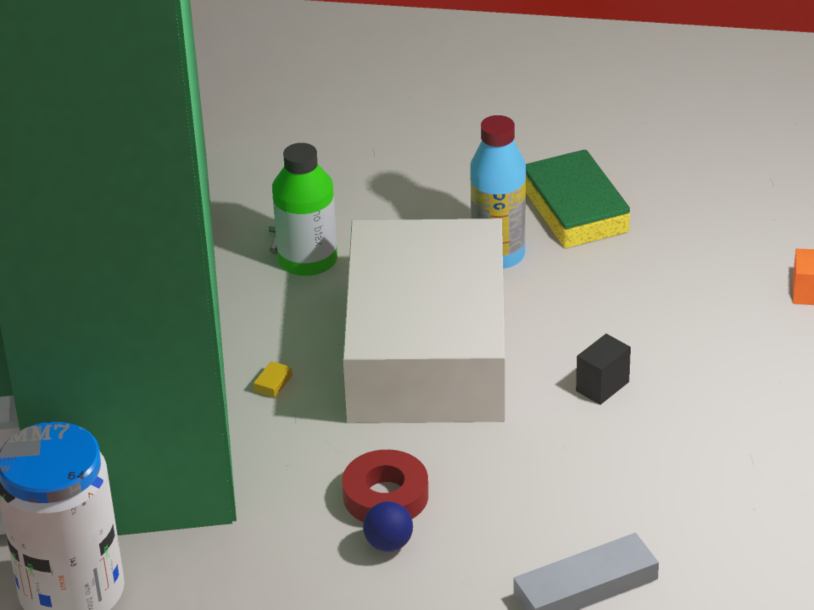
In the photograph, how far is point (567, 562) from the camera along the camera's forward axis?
179.6cm

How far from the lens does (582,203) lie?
2.13m

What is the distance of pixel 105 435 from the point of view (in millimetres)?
1790

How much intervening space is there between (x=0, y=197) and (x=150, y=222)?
0.11 metres

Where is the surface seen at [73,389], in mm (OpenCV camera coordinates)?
(-253, 64, 1757)

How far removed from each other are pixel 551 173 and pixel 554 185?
0.02 m

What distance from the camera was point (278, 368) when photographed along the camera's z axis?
1994 millimetres

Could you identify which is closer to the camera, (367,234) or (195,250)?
(195,250)

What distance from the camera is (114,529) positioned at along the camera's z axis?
1.77 meters

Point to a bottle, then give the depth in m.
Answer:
(304, 213), 2.062 m

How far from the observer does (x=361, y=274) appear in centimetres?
199.2

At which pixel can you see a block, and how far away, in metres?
(603, 368), 1.938 metres

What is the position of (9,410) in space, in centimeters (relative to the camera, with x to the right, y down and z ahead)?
(-33.8, 9.0, 196.7)

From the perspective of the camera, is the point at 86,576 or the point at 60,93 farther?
the point at 86,576

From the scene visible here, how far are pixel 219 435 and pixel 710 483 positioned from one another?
0.41 meters

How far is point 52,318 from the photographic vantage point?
1.71m

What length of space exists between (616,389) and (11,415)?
51.5 cm

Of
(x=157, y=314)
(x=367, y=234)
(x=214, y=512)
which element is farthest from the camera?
(x=367, y=234)

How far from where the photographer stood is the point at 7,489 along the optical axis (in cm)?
170.7
